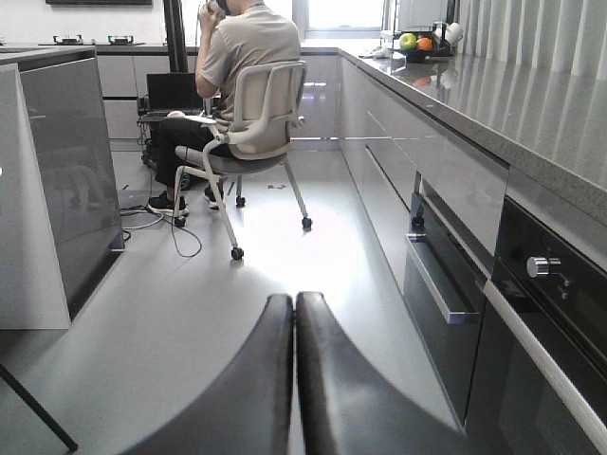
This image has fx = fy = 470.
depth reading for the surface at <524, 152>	0.73 metres.
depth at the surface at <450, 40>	2.57 metres.
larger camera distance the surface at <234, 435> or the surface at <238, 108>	The surface at <238, 108>.
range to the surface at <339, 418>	0.07 metres.
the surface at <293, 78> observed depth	2.06 metres.
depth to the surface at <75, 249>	1.77 metres.
